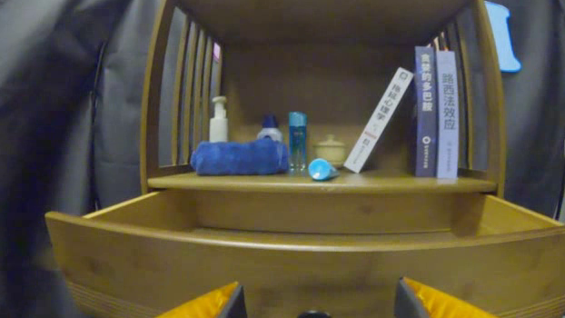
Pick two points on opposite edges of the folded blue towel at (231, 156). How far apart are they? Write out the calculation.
Actual size ~ 17.0 cm
Edge pixels: (191, 158), (287, 155)
Apparent size = sqrt((287 - 191)**2 + (158 - 155)**2) = 96 px
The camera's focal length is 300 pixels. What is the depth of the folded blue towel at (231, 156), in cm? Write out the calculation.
Distance from the camera = focal length * actual size / apparent size = 300 * 17.0 / 96 = 53.1 cm
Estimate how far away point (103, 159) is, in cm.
66.8
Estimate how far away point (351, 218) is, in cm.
52.0
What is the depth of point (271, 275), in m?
0.173
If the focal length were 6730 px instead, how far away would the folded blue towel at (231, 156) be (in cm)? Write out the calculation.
Distance from the camera = focal length * actual size / apparent size = 6730 * 17.0 / 96 = 1191.8 cm
